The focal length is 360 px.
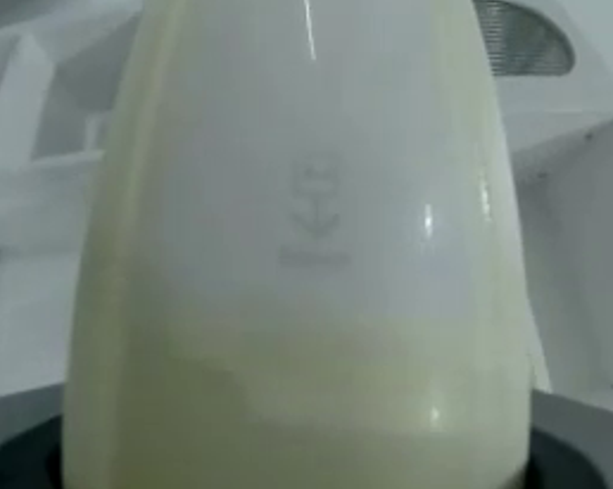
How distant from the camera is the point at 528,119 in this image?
38.3cm

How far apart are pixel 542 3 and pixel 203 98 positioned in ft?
2.150

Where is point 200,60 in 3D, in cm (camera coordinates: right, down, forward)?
(-2.2, -3.8, 6.7)

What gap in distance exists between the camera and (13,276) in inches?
19.45

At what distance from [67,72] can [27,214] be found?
26.1 cm

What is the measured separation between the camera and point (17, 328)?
0.474 metres

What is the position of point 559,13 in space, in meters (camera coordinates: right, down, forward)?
(0.415, -0.354, 0.439)

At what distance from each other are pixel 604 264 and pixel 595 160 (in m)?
0.160

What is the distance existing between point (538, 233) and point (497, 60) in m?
0.317

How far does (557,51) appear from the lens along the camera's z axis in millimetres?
418

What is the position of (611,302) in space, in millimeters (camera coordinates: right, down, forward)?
(461, 101, 461)

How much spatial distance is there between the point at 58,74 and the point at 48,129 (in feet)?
0.330

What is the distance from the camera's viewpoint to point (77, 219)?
45.8 centimetres

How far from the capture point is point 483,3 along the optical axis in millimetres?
436

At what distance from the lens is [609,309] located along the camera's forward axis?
0.466 metres

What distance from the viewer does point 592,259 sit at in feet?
1.612

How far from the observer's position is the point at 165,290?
6.0cm
